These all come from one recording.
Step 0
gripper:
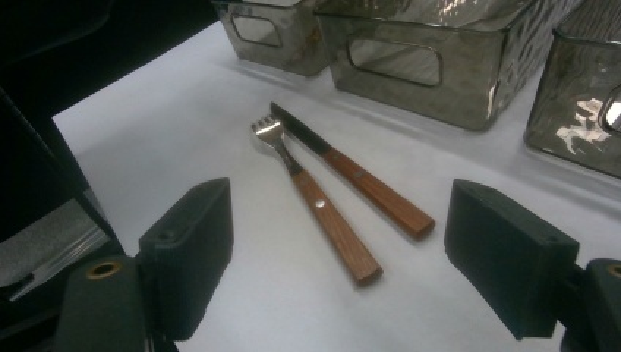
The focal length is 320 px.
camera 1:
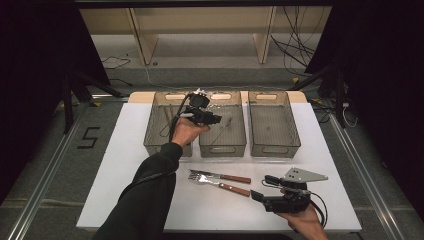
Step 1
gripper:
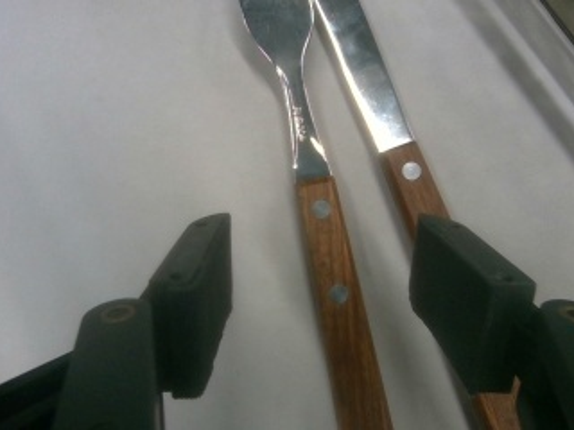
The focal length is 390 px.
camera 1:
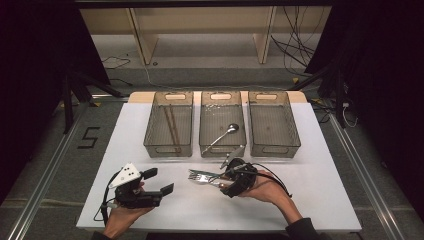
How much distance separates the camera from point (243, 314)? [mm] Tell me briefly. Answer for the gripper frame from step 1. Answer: The range from the camera to point (243, 314) is 131 mm.
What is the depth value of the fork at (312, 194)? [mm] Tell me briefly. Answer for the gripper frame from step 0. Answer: The distance from the camera to the fork at (312, 194) is 224 mm.
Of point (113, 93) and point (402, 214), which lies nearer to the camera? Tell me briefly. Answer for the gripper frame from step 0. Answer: Of the two, point (113, 93) and point (402, 214), the one nearest the camera is point (402, 214).
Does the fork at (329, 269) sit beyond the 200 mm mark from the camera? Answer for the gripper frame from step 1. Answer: no
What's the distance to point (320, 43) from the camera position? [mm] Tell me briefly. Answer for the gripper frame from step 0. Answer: The distance from the camera to point (320, 43) is 323 mm.
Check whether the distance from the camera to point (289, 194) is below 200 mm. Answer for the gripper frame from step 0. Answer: no
